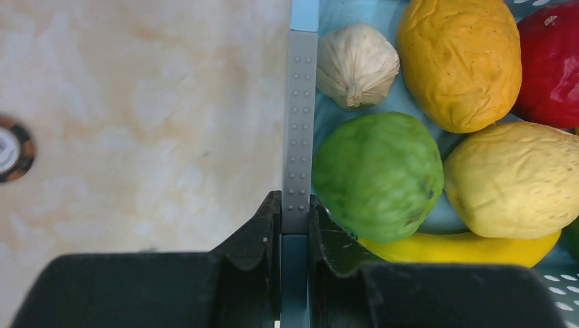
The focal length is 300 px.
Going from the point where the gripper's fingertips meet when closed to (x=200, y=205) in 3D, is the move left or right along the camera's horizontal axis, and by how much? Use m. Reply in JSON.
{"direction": "left", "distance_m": 0.062}

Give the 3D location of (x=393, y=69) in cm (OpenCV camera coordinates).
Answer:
(5.3, -5.1, 15.8)

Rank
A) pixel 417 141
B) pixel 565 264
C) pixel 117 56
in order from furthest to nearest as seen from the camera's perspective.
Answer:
pixel 565 264 > pixel 117 56 > pixel 417 141

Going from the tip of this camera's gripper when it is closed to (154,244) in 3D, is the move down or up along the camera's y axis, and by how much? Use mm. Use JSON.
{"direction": "down", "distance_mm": 33}

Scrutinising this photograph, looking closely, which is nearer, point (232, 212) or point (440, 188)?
point (440, 188)

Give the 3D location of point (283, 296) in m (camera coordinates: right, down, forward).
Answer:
(-0.004, 0.050, 0.112)

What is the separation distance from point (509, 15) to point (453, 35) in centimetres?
3.2

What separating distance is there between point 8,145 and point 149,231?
9.3cm

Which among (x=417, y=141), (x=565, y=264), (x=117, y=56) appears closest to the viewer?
(x=417, y=141)

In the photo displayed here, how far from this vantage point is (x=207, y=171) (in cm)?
19.2

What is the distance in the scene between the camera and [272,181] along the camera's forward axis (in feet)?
0.656

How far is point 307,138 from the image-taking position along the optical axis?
0.114 meters

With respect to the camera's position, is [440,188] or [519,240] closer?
[440,188]

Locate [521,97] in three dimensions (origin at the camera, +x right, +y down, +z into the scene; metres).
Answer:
(0.133, -0.039, 0.171)

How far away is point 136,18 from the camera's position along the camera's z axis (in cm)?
17.8

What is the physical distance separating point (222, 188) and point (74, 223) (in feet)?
0.301

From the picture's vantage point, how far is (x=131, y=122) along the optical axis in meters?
0.182

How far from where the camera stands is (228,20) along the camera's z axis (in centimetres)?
18.7

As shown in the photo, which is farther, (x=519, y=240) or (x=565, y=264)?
(x=565, y=264)

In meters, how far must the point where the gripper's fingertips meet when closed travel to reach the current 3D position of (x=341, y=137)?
0.041

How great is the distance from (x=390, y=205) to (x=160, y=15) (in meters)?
0.174

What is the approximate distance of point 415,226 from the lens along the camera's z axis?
0.485 ft

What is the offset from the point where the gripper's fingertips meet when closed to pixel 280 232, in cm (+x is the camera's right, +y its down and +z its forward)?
(-0.5, 0.7, -3.7)

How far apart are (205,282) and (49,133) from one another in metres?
0.198

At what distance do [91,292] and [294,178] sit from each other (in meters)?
0.086

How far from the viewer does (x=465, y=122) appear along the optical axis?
16.3cm

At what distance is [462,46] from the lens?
15.1 cm
